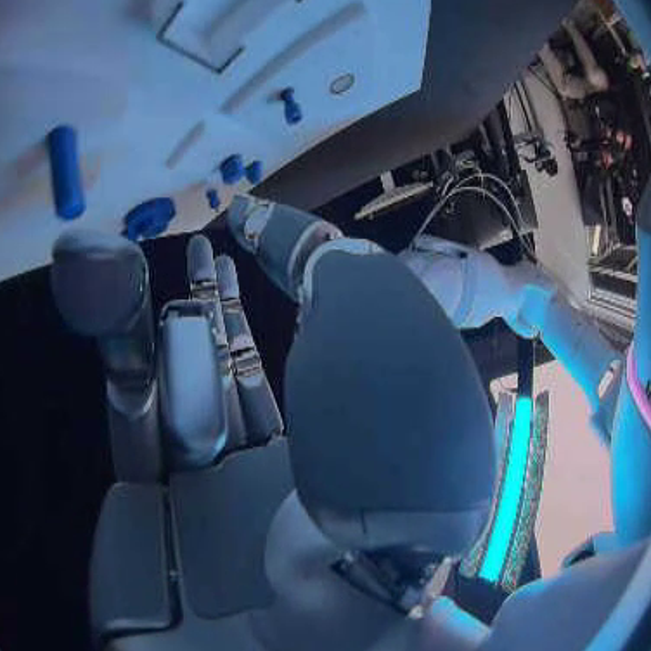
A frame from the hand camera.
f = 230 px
**Question:** Distance from the spot at pixel [322, 106] to the board near [141, 85]?
**Answer:** approximately 157 millimeters

**Question:** From this vantage point, how far off is the board near [141, 85]?
**Answer:** approximately 68 millimeters

**Question:** Tell me the distance from the viewpoint to the spot at pixel [97, 175].
**Answer:** approximately 99 millimeters

**Question:** More than 150 millimeters between the camera and the spot at pixel [295, 148]?
**Answer:** yep

**Question:** Estimate the extra distance from the camera to the spot at pixel [322, 106] compared with the spot at pixel [341, 59].
**Answer:** approximately 51 millimeters

**Question:** Which one is more distant from the lens: the spot at pixel [451, 158] or the spot at pixel [359, 125]?
**Answer:** the spot at pixel [451, 158]

**Question:** Where along the depth axis is the spot at pixel [359, 161], counting from the camera?
**Answer:** approximately 416 millimeters

